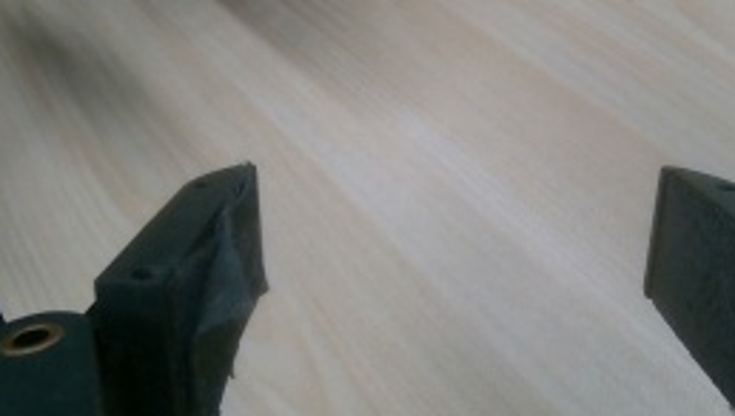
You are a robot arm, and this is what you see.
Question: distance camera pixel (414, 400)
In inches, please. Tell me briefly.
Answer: Measured from the camera, pixel (414, 400) is 6.7 in away.

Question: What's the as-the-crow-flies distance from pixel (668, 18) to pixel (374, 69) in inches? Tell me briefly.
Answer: The segment joining pixel (668, 18) and pixel (374, 69) has a length of 4.2 in.

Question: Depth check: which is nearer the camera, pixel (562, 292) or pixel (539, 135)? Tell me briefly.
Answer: Looking at pixel (562, 292) and pixel (539, 135), the camera sits closer to pixel (562, 292).

